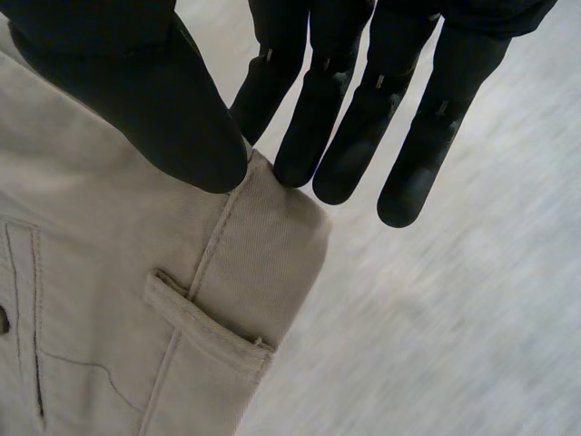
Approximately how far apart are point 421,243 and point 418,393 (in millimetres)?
219

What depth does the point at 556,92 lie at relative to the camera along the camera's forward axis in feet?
2.192

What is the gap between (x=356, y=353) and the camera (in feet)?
1.687

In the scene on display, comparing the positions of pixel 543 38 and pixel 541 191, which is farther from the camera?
pixel 543 38

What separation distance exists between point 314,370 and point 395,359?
117 millimetres

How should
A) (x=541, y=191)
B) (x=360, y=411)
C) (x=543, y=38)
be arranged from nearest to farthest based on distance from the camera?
(x=360, y=411) → (x=541, y=191) → (x=543, y=38)

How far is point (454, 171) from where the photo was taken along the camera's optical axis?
2.026ft

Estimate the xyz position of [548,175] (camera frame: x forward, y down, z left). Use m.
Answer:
(0.611, -0.068, -0.451)

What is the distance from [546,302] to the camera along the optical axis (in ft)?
1.749

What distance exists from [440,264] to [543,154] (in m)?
0.290

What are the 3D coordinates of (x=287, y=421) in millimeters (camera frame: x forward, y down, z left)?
(484, 280, 0)

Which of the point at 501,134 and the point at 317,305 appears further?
the point at 501,134

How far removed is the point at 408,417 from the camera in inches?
19.04

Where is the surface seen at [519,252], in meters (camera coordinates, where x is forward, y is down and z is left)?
(0.561, 0.060, -0.368)

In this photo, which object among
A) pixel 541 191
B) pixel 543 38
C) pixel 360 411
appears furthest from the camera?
pixel 543 38

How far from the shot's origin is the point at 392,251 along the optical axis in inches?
22.31

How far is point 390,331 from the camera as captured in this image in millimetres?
523

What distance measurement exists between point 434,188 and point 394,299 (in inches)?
8.03

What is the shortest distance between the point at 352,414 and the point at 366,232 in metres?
0.266

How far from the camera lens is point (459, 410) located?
1.594 feet

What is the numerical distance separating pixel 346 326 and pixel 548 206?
396 millimetres

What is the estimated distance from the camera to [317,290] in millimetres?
551

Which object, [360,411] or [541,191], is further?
[541,191]
